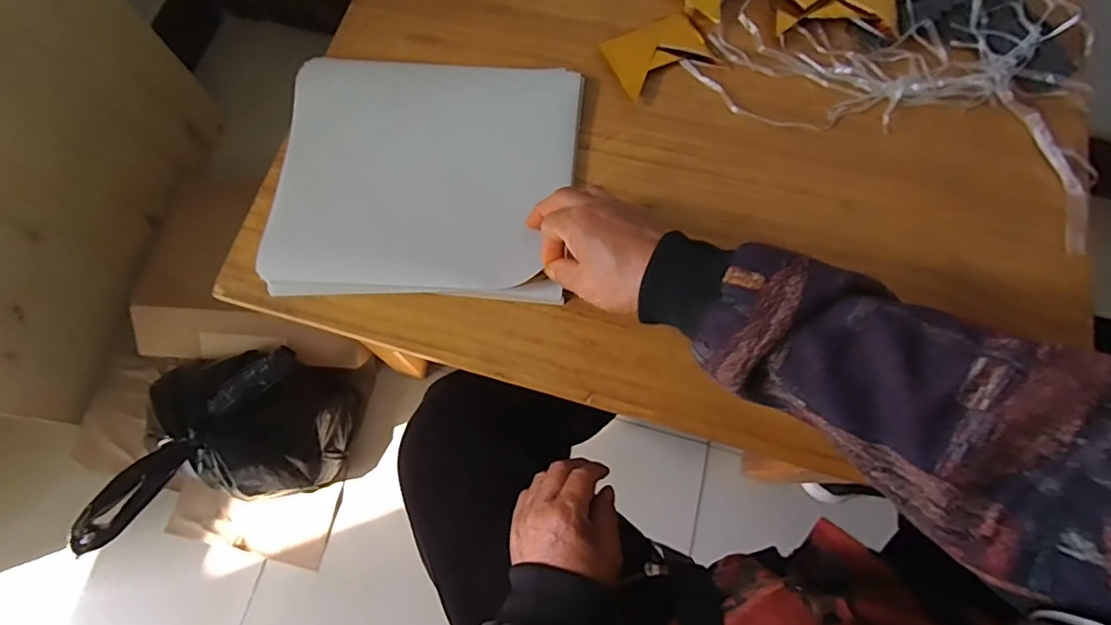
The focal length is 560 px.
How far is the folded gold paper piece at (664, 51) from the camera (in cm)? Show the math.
Opposite edges: (614, 76), (700, 31)
Real span: about 8.9 cm
Apparent span = sqrt((700 - 614)^2 + (76 - 31)^2) = 97 px
Distance from the camera = focal length * real span / apparent span = 560 * 8.9 / 97 = 51.4 cm
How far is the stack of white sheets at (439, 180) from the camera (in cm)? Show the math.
Opposite edges: (277, 182), (572, 180)
Real span: about 25.2 cm
Apparent span = sqrt((572 - 277)^2 + (182 - 180)^2) = 295 px
Distance from the camera = focal length * real span / apparent span = 560 * 25.2 / 295 = 47.8 cm
